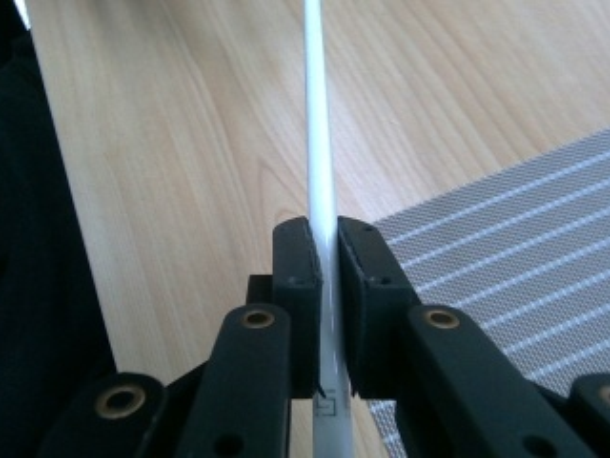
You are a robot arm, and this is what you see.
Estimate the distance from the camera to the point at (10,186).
It's roughly 23.0 cm from the lens.
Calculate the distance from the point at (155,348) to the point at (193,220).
~6.4 cm
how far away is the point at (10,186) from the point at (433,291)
Estimated: 23.8 cm.
